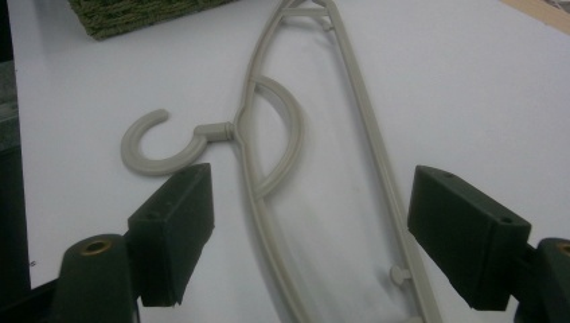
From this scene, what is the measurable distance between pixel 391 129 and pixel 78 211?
0.748 ft

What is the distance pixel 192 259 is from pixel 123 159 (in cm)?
15.7

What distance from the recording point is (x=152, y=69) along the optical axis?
0.881 ft

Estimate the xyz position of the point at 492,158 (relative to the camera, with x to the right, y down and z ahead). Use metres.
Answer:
(0.153, -0.002, 0.213)

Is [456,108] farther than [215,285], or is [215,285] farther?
[456,108]

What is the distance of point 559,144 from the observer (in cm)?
22.0

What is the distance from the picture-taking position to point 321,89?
0.254 metres

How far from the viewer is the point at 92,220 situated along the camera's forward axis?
0.184 metres

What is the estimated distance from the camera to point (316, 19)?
31.8 cm

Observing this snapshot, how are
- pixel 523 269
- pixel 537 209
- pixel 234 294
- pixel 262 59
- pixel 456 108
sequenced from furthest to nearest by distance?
pixel 262 59 > pixel 456 108 > pixel 537 209 > pixel 234 294 > pixel 523 269

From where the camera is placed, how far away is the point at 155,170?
200mm

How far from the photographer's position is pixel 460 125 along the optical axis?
0.231 meters

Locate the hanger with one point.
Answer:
(296,133)

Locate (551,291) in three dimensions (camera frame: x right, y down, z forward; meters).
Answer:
(0.051, 0.025, 0.056)

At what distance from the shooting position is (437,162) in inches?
8.31

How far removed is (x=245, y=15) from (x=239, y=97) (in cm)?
13.0

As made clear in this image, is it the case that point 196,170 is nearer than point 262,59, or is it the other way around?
point 196,170

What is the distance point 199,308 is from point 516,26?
1.331 ft
